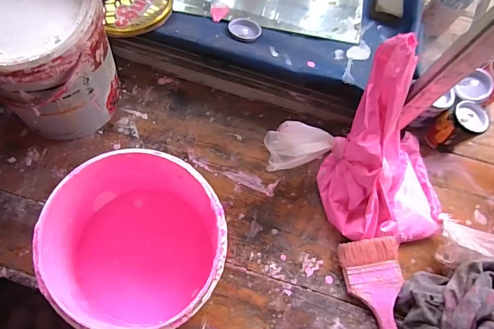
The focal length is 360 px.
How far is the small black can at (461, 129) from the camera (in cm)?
55.3
